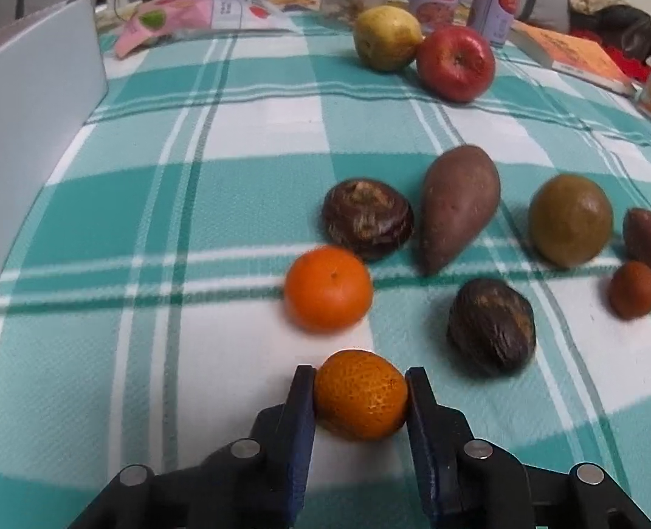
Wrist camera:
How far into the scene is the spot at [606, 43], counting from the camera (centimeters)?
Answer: 89.4
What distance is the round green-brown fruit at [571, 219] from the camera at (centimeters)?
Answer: 15.1
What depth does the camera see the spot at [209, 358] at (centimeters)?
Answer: 13.6
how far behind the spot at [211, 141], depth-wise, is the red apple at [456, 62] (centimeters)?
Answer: 3.4
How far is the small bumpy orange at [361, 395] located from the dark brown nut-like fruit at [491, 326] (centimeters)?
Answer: 5.3
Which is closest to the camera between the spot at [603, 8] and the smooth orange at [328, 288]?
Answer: smooth orange at [328, 288]
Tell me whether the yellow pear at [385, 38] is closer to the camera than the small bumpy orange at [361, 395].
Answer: No.
